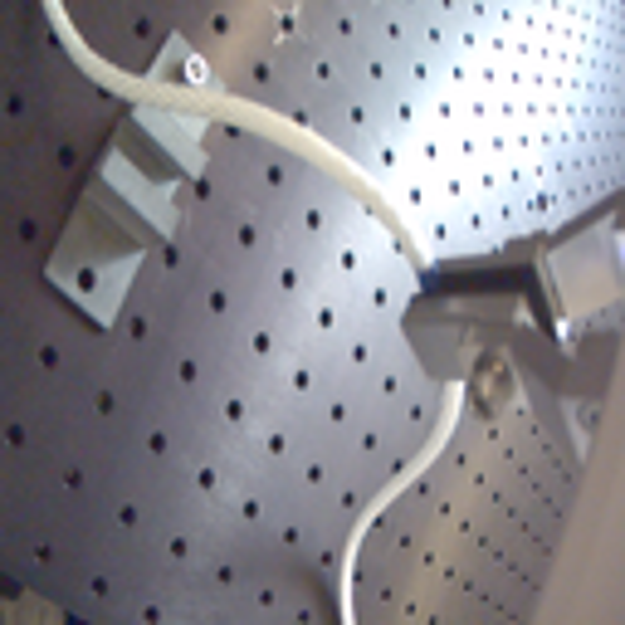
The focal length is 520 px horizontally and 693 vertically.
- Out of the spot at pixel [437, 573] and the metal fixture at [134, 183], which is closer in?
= metal fixture at [134, 183]
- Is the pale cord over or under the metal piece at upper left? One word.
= Over
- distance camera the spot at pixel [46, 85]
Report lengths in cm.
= 16.1
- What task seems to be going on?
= Handling or routing a cable
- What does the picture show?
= A gripper holds a pale cord above a perforated metal surface, with a notched metal piece at the upper left.
